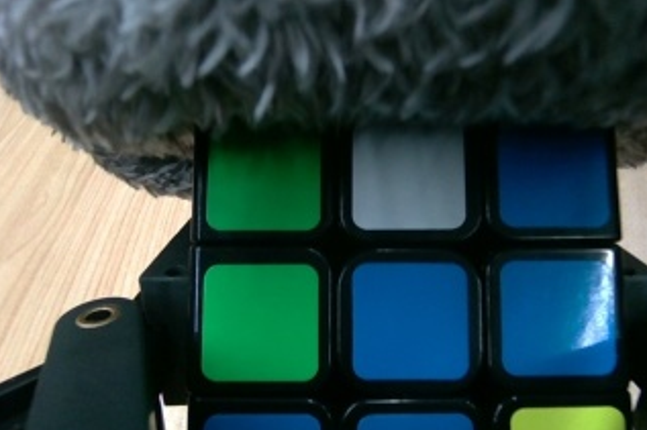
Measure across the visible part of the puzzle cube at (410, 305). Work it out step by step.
Real span ≈ 6.4 cm
Endpoints: (192, 305), (619, 305)
Span in pixels = 619 - 192 = 427 px
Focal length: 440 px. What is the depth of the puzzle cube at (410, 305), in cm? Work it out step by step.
Depth = focal length · real span / span in pixels = 440 · 6.4 / 427 = 6.6 cm
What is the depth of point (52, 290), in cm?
20.8
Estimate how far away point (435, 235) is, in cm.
6.8
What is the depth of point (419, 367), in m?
0.07
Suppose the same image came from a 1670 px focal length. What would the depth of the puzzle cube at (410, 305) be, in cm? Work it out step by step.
Depth = focal length · real span / span in pixels = 1670 · 6.4 / 427 = 25.0 cm
